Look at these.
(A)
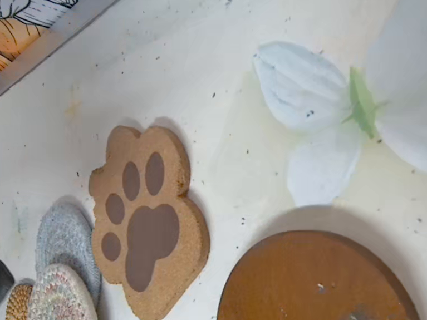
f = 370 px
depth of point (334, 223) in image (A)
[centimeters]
about 16.5cm
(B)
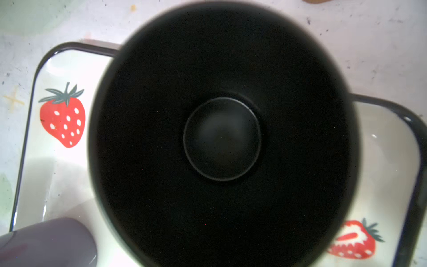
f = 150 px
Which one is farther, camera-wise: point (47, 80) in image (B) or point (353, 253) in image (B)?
point (47, 80) in image (B)
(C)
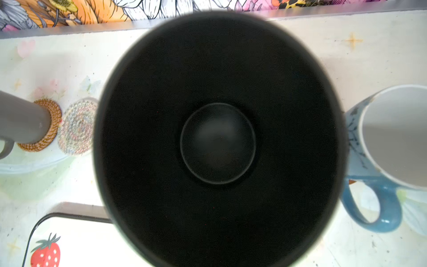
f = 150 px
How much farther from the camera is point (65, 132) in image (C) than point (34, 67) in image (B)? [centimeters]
12.2cm
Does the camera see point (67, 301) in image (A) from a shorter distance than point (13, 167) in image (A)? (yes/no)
yes
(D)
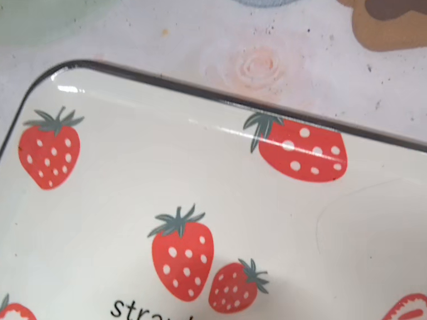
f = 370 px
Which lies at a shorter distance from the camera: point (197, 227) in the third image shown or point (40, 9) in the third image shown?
point (197, 227) in the third image shown
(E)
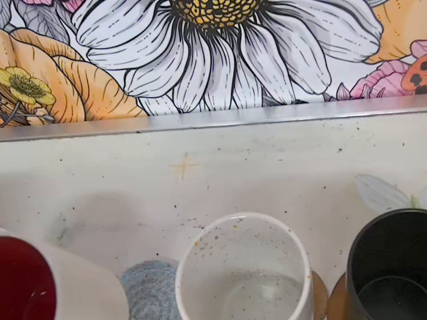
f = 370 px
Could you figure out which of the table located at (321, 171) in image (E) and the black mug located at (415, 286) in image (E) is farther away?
the table
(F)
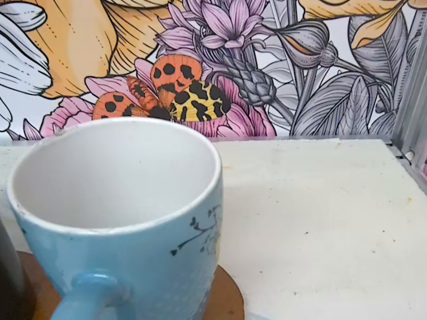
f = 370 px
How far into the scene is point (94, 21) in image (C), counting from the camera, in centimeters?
about 37.5cm
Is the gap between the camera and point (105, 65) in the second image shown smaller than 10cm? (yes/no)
no
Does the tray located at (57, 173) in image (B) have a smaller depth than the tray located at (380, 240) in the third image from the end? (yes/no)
yes
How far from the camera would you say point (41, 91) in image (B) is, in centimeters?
about 15.5cm
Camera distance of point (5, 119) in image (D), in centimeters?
about 35.5cm
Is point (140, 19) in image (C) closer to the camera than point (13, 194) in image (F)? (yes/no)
no
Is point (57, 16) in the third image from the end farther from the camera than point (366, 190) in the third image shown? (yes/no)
yes
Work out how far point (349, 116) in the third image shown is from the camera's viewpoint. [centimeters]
about 13.9cm
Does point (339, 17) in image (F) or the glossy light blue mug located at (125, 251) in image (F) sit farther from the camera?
point (339, 17) in image (F)
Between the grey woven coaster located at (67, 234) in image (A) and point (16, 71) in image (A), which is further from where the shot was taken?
point (16, 71) in image (A)
